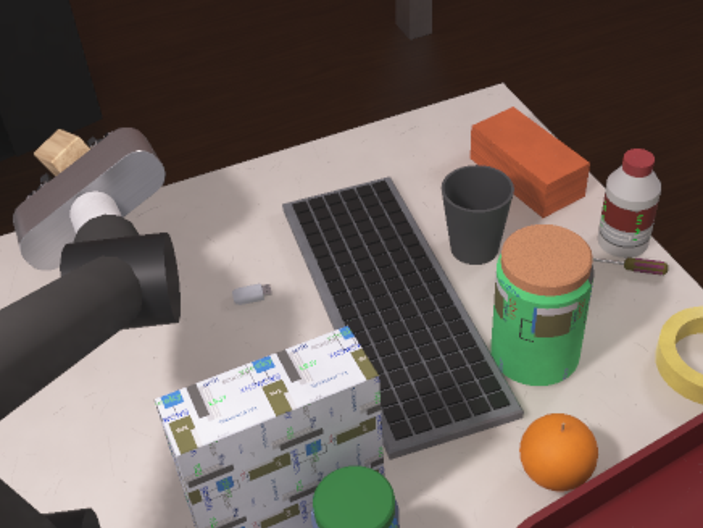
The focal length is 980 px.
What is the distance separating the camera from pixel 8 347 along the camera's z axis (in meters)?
0.549

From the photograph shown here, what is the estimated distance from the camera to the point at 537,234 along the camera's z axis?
34.23 inches

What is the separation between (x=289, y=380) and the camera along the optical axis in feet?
2.279

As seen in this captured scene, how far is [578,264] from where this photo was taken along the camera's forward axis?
33.12 inches

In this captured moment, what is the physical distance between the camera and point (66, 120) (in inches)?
106.14

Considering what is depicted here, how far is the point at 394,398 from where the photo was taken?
901 mm

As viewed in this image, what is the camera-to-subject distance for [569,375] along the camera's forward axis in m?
0.921

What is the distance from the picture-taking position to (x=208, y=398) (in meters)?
0.687

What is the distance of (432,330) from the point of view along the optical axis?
95.7 centimetres
